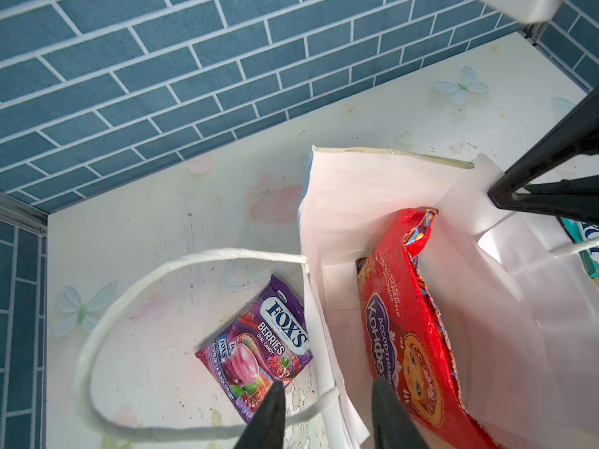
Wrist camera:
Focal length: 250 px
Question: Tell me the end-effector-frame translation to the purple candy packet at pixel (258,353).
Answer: left 100 mm, down 208 mm, forward 191 mm

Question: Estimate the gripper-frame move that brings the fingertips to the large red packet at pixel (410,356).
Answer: right 76 mm, down 106 mm, forward 100 mm

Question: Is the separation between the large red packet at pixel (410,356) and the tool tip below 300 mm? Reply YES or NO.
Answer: YES

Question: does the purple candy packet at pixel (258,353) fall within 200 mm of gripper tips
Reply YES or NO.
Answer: NO

